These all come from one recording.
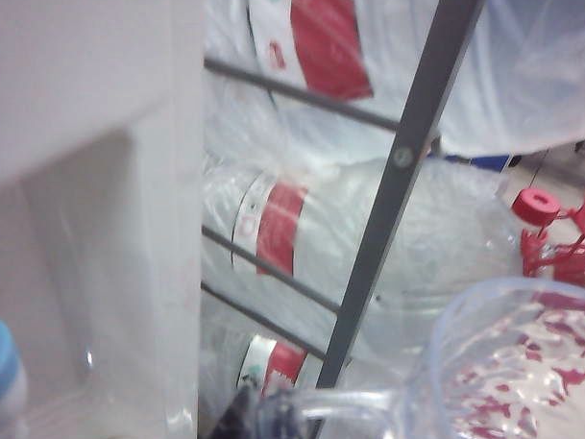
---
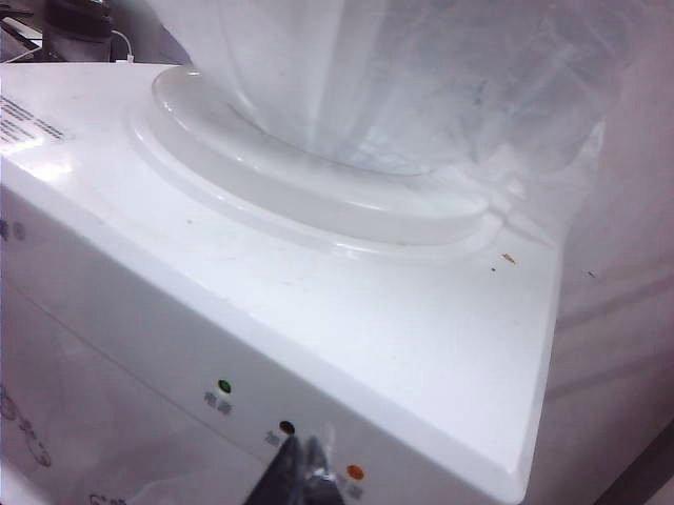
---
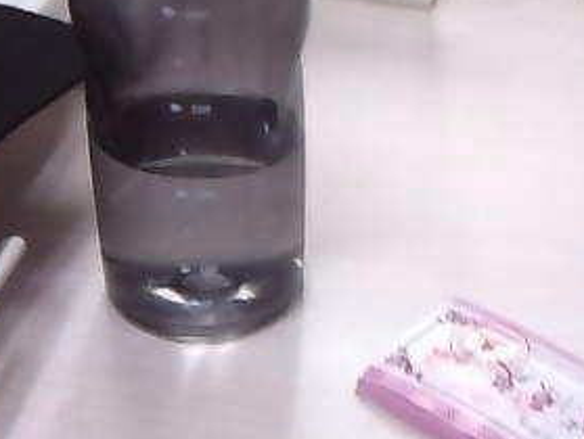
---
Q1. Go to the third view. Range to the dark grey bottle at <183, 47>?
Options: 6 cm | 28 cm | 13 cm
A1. 28 cm

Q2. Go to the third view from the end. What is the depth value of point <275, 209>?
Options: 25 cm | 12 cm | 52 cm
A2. 52 cm

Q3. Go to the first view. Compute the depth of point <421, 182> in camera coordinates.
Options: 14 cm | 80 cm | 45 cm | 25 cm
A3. 45 cm

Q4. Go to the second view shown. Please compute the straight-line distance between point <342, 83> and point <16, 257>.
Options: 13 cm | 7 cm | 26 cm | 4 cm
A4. 13 cm

